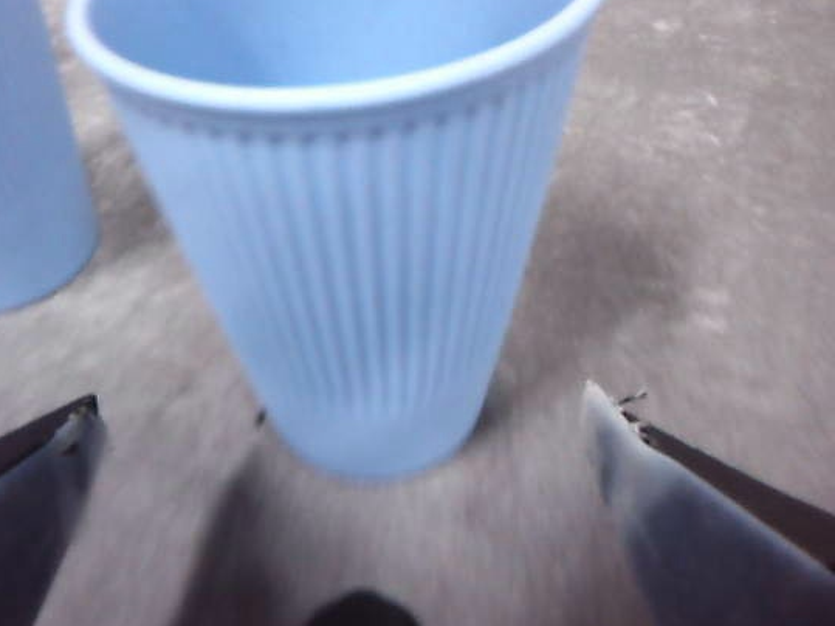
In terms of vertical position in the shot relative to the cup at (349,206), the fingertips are further down.
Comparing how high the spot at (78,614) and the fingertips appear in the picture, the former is lower.
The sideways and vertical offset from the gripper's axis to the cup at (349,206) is 0.0 cm left and 4.8 cm up.
